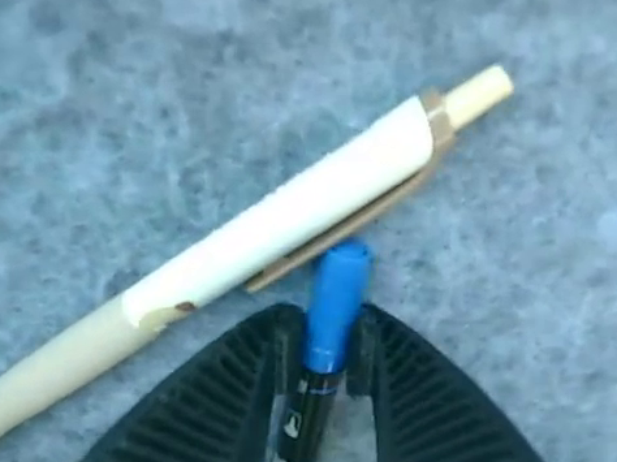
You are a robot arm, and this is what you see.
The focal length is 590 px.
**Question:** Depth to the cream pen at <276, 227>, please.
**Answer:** The cream pen at <276, 227> sits about 4.0 inches away.

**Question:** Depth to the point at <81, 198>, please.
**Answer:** The point at <81, 198> sits about 4.4 inches away.

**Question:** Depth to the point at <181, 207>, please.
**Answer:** The point at <181, 207> sits about 4.3 inches away.

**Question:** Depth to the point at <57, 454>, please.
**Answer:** The point at <57, 454> sits about 5.5 inches away.

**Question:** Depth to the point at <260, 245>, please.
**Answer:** The point at <260, 245> sits about 4.0 inches away.

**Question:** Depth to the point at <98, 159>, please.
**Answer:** The point at <98, 159> sits about 4.2 inches away.

